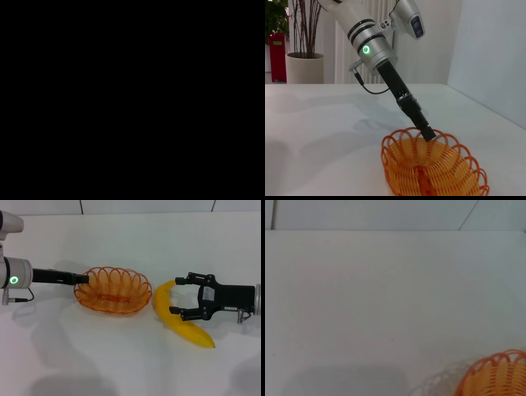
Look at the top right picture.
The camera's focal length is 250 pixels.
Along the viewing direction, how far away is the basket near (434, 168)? 36.4 cm.
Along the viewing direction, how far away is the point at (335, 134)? 46.9 cm.
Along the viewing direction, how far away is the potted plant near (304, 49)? 238.4 cm.
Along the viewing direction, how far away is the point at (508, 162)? 43.8 cm.
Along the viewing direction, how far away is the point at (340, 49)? 174.5 cm.
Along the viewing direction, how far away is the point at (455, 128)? 55.1 cm.
